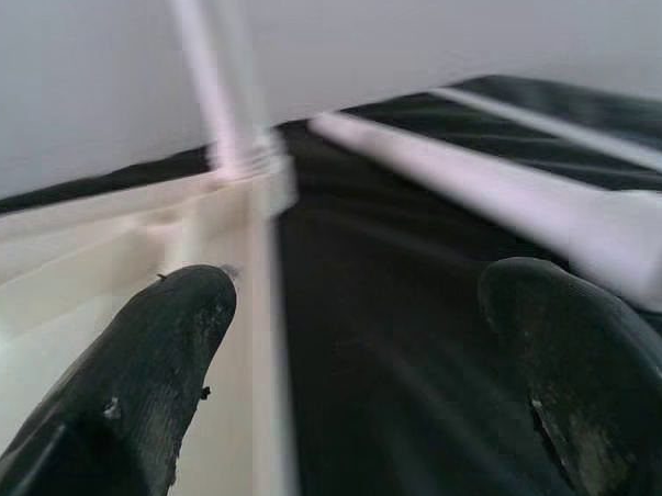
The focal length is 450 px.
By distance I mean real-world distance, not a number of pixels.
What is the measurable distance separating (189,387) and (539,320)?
0.209 ft

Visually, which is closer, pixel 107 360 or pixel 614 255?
pixel 107 360

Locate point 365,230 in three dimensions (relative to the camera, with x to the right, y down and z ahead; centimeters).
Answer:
(2.4, -1.2, 31.8)

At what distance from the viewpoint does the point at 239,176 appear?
12.01 inches

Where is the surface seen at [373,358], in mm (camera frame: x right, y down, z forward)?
(20, 52, 211)

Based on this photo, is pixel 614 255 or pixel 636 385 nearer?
pixel 636 385

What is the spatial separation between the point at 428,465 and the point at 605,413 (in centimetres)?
11.3

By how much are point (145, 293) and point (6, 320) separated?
222 mm

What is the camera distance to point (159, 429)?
6.5 cm

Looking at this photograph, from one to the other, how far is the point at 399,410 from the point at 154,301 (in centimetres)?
13.7

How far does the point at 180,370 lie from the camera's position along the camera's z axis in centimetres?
7.2

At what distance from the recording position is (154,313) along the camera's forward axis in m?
0.071

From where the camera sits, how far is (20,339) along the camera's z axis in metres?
0.246

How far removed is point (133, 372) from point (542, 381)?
6.8 centimetres

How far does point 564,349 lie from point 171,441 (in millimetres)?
65

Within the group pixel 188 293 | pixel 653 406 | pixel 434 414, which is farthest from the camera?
pixel 434 414

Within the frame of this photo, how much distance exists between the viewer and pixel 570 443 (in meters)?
0.072

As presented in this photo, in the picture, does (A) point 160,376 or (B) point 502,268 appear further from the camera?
(B) point 502,268

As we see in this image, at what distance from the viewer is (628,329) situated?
0.214 ft

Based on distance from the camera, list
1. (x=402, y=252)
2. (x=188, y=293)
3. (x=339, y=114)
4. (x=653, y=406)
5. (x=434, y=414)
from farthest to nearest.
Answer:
(x=339, y=114), (x=402, y=252), (x=434, y=414), (x=188, y=293), (x=653, y=406)

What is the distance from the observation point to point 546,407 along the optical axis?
0.258ft

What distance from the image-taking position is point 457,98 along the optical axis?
0.549 meters

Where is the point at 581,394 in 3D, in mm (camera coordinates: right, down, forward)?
(39, 23, 69)
